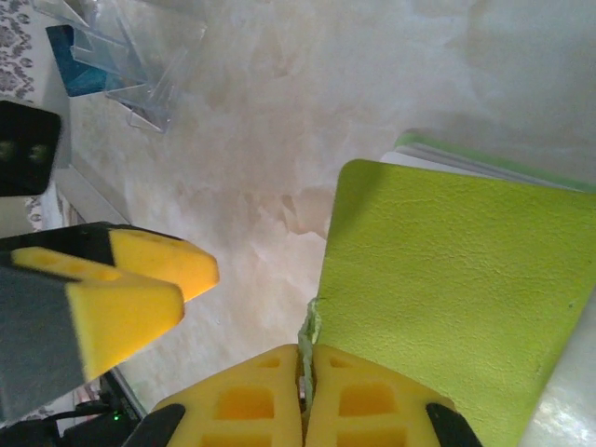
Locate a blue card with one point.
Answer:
(78, 66)

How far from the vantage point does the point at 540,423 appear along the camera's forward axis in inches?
4.78

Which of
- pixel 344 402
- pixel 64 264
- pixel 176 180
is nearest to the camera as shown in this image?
pixel 344 402

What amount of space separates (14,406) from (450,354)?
0.155 metres

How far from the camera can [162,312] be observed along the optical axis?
140 mm

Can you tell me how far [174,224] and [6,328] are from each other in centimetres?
19.3

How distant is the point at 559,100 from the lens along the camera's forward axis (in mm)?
110

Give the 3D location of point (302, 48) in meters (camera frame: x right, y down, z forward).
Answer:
(0.002, -0.091, 0.186)

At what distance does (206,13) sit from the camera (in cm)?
24.8

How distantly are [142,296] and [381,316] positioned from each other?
3.64 inches

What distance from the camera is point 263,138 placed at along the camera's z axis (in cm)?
21.5

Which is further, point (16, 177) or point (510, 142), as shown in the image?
point (16, 177)

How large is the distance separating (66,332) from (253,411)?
0.087 metres

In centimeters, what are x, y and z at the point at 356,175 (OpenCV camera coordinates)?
(2.3, -2.1, 14.8)

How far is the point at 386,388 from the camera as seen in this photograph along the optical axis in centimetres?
6.9

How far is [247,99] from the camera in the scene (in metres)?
0.223

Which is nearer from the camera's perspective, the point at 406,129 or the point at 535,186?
the point at 535,186

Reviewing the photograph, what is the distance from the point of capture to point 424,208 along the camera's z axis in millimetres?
136
